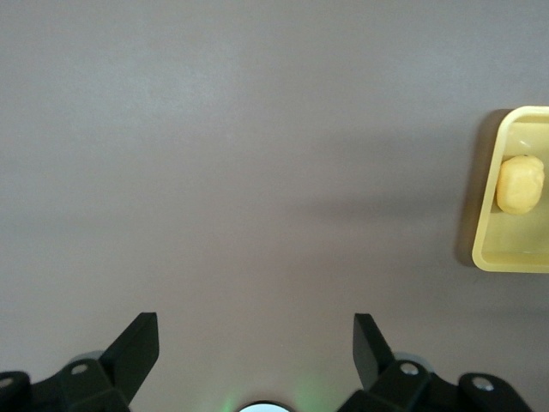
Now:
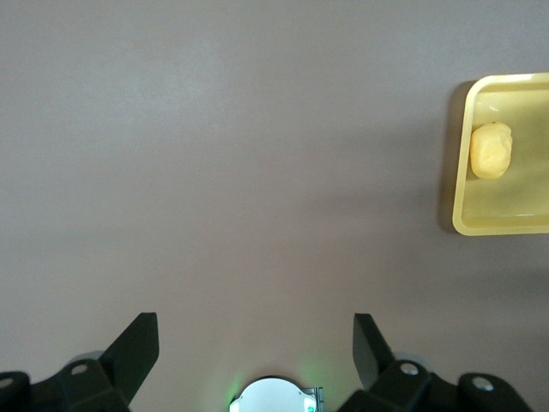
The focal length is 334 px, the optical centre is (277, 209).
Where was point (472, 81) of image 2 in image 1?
[506, 110]
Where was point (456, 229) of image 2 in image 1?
[474, 262]
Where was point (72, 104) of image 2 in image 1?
[76, 100]
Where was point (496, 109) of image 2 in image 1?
[527, 144]
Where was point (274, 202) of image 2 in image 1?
[285, 221]
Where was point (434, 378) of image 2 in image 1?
on the gripper
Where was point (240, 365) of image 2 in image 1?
[234, 387]
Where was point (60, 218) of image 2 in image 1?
[53, 220]
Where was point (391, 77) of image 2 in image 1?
[420, 99]
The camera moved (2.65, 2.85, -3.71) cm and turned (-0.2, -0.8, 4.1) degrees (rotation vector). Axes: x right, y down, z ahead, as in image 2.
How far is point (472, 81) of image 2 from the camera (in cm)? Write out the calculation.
Match in image 1: (506, 110)
Lens distortion: small
With the camera's turn undone = (506, 110) rotated by (0.2, 0.8, -4.1) degrees = (505, 91)
Shift in x = 505 - 472 = 33 px
Pixels from centre = 505 - 277 = 228 px
Depth = (focal length * move right - pixels from centre * move ahead) / shift = (334 * 2.65 - 228 * (-3.71)) / 33 = (885.1 - (-845.88)) / 33 = 1730.98 / 33 = 52.5 cm
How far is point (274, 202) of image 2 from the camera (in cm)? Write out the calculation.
Match in image 1: (285, 221)
Lens distortion: small
With the camera's turn undone = (285, 221) rotated by (0.2, 0.8, -4.1) degrees = (290, 219)
Shift in y = 219 - 202 = 17 px
Pixels from centre = 219 - 209 = 10 px
Depth = (focal length * move down - pixels from centre * move ahead) / shift = (334 * 2.85 - 10 * (-3.71)) / 17 = (951.9 - (-37.1)) / 17 = 989 / 17 = 58.2 cm
